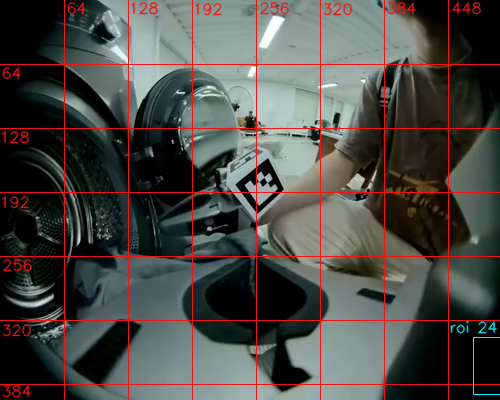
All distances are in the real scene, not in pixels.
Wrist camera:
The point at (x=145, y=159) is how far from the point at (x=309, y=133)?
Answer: 680.5 centimetres
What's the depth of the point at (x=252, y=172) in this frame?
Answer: 13.0 centimetres
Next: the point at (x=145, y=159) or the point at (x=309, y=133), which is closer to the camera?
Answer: The point at (x=145, y=159)
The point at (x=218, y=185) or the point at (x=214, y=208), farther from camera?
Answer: The point at (x=218, y=185)
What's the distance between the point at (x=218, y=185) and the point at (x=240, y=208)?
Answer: 6.4 centimetres
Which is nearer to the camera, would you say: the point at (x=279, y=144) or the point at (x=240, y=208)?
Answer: The point at (x=240, y=208)
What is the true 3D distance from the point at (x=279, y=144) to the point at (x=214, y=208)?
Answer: 267.4 centimetres
